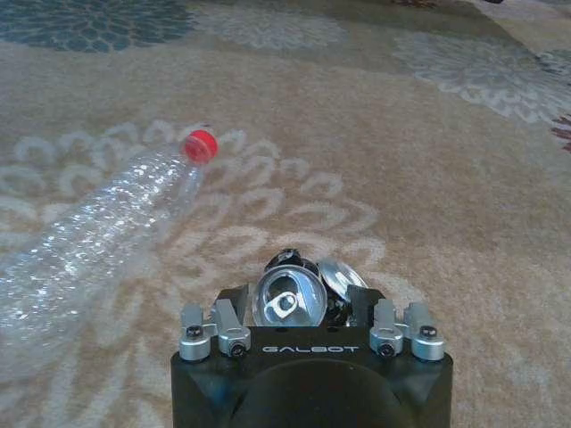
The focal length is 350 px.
Query: distance camera the bottle at x=90, y=242
Result: 26.0 cm.
Query: Point x=278, y=281 is how far from point x=193, y=77?
Result: 41.6 cm.
Query: how much further is point x=164, y=325 than the crushed dark-and-silver can at x=287, y=299 from the cam
Result: 3.3 cm.
Query: how far past point x=278, y=281 is point x=126, y=107, depth-wise
Result: 22.6 cm.
Query: Say the depth of point x=386, y=43.
Result: 73.8 cm.
Query: How much distance separates the camera from point x=193, y=77?
Result: 52.4 cm.
Query: Judging from the image, how far is the bottle at x=90, y=242 from the crushed dark-and-silver can at x=287, y=299?
Result: 15.7 cm.
